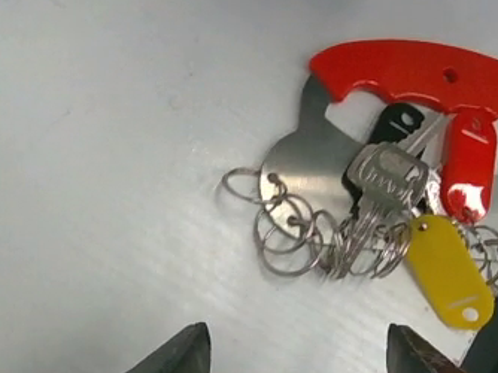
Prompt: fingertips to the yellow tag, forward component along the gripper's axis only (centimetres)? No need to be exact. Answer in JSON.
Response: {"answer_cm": 6}

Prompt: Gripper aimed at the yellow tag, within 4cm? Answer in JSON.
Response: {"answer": false}

